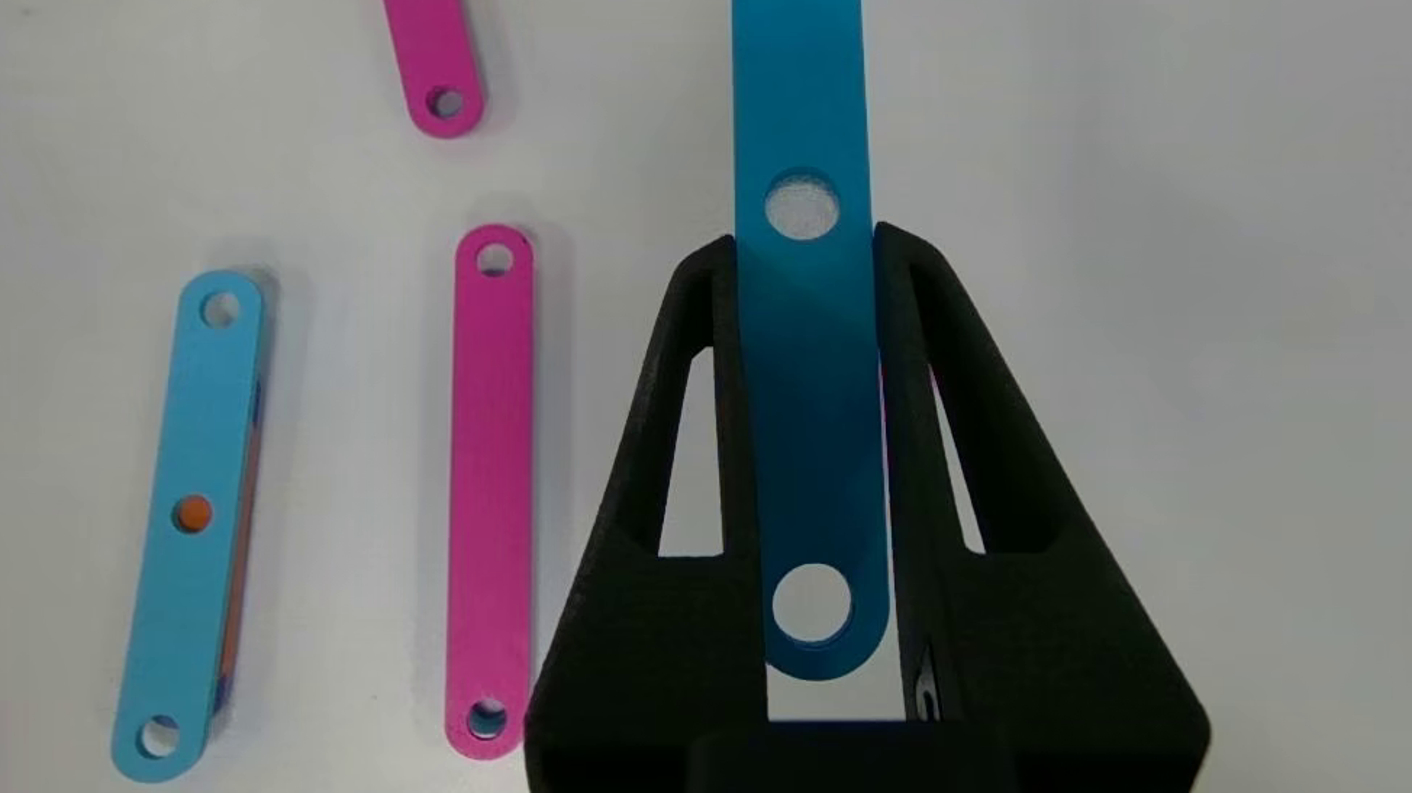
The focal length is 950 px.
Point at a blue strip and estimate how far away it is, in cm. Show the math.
Position in the image: (799, 60)
Edge pixels: (737, 249), (871, 244)
Apparent size = √((871 − 737)² + (249 − 244)²) = 134 px
Actual size ≈ 1.9 cm
Depth = focal length × actual size / apparent size = 950 × 1.9 / 134 = 13.5 cm
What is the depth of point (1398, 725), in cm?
26.1
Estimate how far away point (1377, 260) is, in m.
0.288
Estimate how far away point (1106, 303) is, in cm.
27.5
